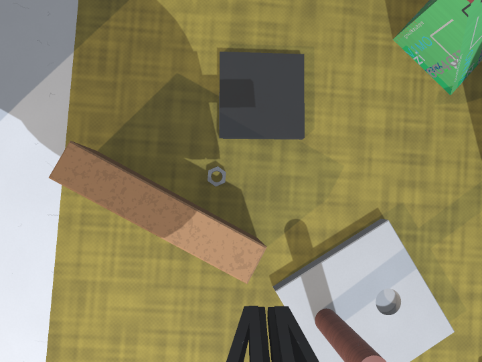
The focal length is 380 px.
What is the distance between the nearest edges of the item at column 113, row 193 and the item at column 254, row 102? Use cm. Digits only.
3.8
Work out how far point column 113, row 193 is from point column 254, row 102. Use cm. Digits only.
9.0
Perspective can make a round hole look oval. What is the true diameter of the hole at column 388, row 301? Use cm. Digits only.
1.4
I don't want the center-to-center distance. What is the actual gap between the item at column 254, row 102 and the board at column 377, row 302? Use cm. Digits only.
6.2
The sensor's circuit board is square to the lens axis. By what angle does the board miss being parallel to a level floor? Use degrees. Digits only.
5
